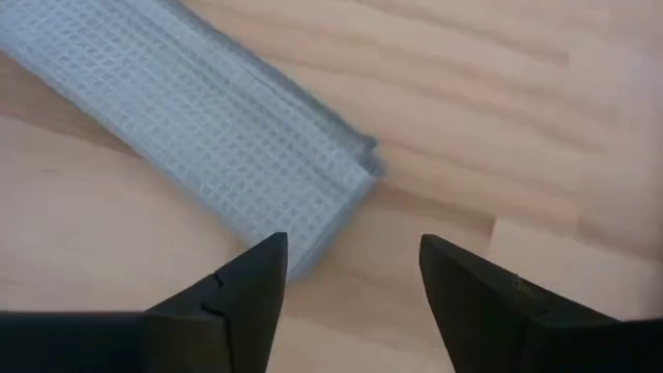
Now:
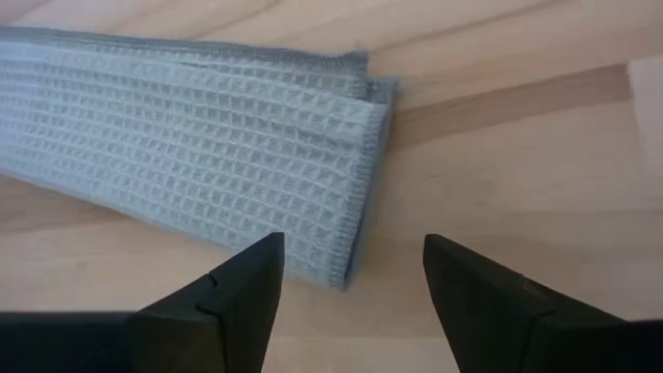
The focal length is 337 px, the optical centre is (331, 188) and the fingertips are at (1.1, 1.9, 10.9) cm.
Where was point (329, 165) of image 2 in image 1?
[325, 197]
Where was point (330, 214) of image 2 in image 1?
[313, 229]
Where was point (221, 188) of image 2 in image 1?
[239, 174]
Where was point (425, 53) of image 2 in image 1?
[406, 158]
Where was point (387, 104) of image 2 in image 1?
[374, 176]
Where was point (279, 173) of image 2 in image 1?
[288, 185]
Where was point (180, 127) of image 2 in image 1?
[223, 114]
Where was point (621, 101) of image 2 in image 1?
[485, 235]
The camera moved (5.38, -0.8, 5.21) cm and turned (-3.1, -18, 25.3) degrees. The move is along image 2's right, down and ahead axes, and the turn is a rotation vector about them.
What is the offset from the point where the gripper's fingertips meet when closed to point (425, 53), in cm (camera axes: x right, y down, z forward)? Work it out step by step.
Same point in image 1: (406, 158)
Lens distortion: small
With the camera's turn undone = (406, 158) rotated by (3.1, 18, -25.3) degrees = (499, 77)
Disparity in x = 499 − 425 = 74 px
Pixels from centre = 499 − 331 = 168 px
Depth = (focal length × move right − pixels from centre × move ahead) ÷ disparity = (337 × 5.38 − 168 × 5.21) ÷ 74 = (1813.06 − 875.28) ÷ 74 = 937.78 ÷ 74 = 12.7 cm
Right of the camera = (x − centre x) × depth ÷ focal length = (425 − 331) × 12.7 ÷ 337 = 3.5 cm
Down from the camera = (y − centre y) × depth ÷ focal length = (53 − 188) × 12.7 ÷ 337 = -5.1 cm
Offset = (right, down, depth) − fingertips = (3.5, -5.1, 12.7) − (1.1, 1.9, 10.9) = (2.4, -7.0, 1.8) cm
Between the fingers? no
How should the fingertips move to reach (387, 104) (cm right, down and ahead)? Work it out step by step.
Same point in image 1: (374, 176)
Lens distortion: small
With the camera's turn undone = (374, 176) rotated by (3.1, 18, -25.3) degrees = (472, 113)
Disparity in x = 472 − 387 = 85 px
Pixels from centre = 472 − 331 = 141 px
Depth = (focal length × move right − pixels from centre × move ahead) ÷ disparity = (337 × 5.38 − 141 × 5.21) ÷ 85 = (1813.06 − 734.61) ÷ 85 = 1078.45 ÷ 85 = 12.7 cm
Right of the camera = (x − centre x) × depth ÷ focal length = (387 − 331) × 12.7 ÷ 337 = 2.1 cm
Down from the camera = (y − centre y) × depth ÷ focal length = (104 − 188) × 12.7 ÷ 337 = -3.2 cm
Offset = (right, down, depth) − fingertips = (2.1, -3.2, 12.7) − (1.1, 1.9, 10.9) = (1.0, -5.1, 1.8) cm
Between the fingers? no
